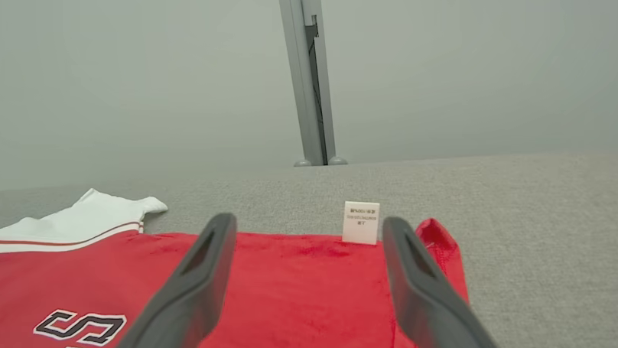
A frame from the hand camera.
What is the depth value of the jersey located at (284, 317)?
Answer: 8.9 in.
how far away is the surface at (271, 193) from the camera in this shot
Answer: 15.4 in.
Camera-to-surface at (7, 163) range?
Answer: 34.5 in.
Work out how far the surface at (461, 94) is from the camera's viewpoint.
Answer: 25.7 in.
Tell me the distance from the viewpoint to the surface at (343, 8).
Answer: 24.5 in.
Range to the surface at (356, 79)?
Answer: 26.4 in.
